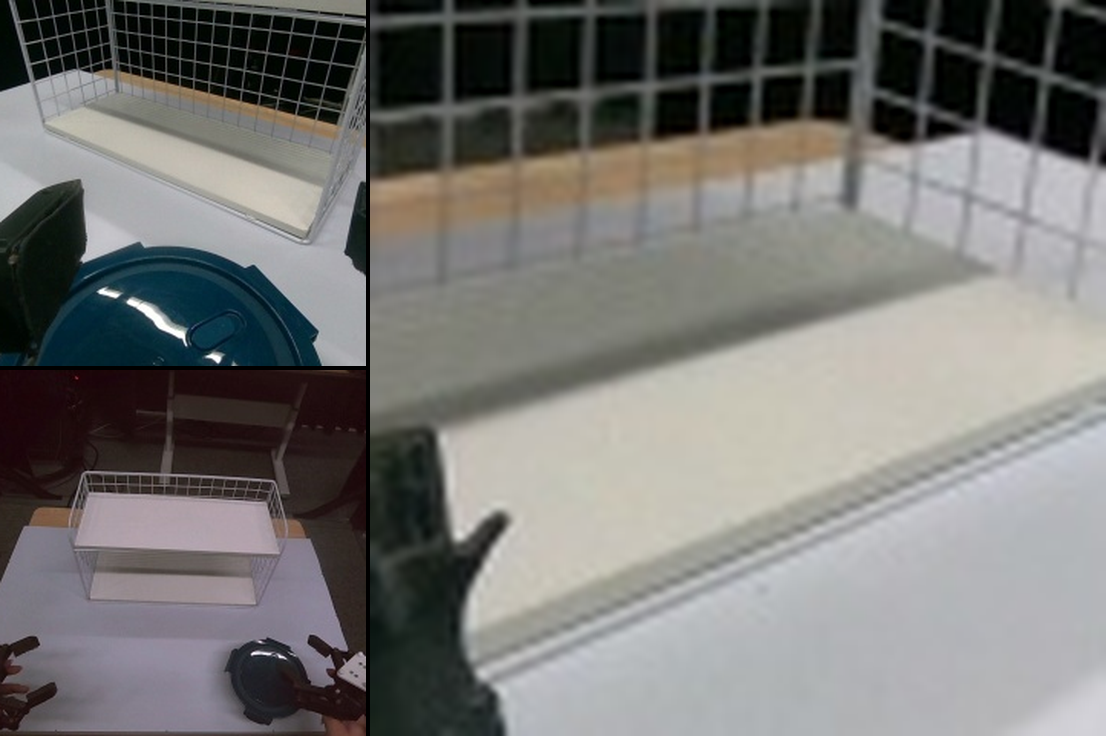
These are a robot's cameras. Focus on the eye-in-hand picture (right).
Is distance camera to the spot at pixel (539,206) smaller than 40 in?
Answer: yes
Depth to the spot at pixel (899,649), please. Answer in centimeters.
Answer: 38.3 cm
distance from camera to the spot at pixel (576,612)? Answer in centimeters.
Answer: 37.8 cm
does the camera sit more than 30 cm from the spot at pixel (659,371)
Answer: yes
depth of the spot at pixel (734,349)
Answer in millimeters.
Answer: 499 mm
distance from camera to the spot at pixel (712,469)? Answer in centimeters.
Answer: 43.0 cm
